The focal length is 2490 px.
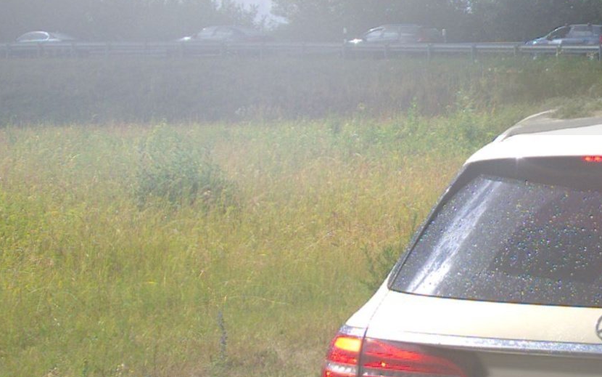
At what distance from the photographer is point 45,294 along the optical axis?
15588 millimetres

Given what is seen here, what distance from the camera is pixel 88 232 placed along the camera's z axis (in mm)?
20350

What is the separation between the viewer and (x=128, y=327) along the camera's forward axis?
610 inches

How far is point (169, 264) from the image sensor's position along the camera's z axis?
67.9 feet

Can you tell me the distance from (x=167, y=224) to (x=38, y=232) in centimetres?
150

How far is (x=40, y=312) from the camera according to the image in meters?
15.8

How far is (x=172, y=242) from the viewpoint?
2132 centimetres

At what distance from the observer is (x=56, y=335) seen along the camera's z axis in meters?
15.2

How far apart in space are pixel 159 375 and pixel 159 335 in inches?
70.2

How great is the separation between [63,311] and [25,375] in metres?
2.60

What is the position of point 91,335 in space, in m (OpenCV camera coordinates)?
(-1.28, 0.88, 15.20)

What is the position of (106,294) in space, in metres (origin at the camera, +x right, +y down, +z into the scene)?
(-1.31, 0.71, 16.85)

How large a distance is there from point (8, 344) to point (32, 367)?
38.0 inches

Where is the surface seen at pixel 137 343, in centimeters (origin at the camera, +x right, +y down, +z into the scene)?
(-97, 91, 1484)

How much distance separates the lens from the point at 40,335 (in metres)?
15.1

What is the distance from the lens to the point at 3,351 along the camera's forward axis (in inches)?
573
